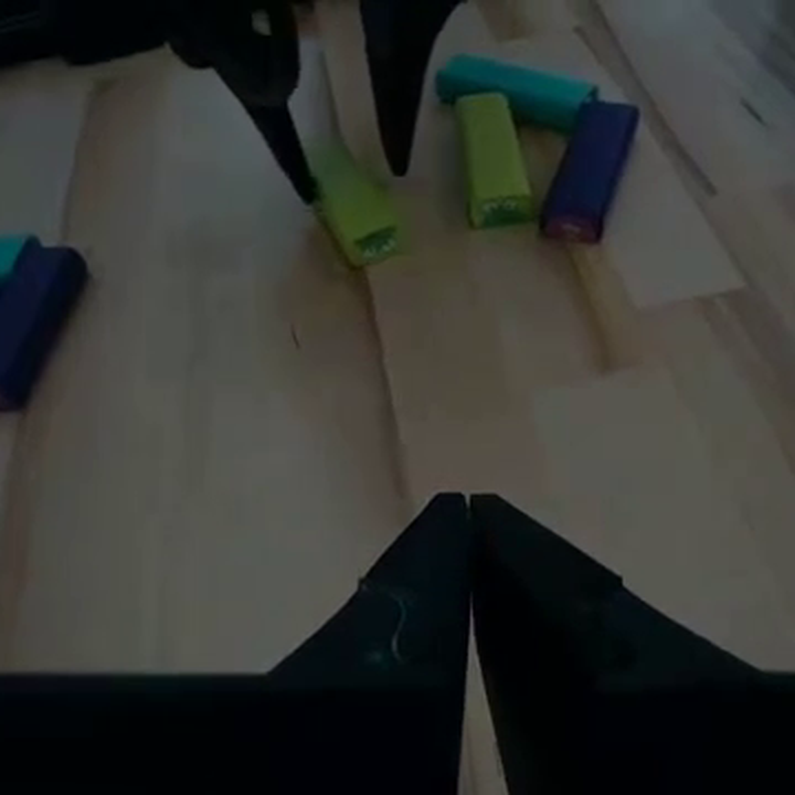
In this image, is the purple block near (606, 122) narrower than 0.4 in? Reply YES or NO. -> NO
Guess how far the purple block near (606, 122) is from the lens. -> 11.9 in
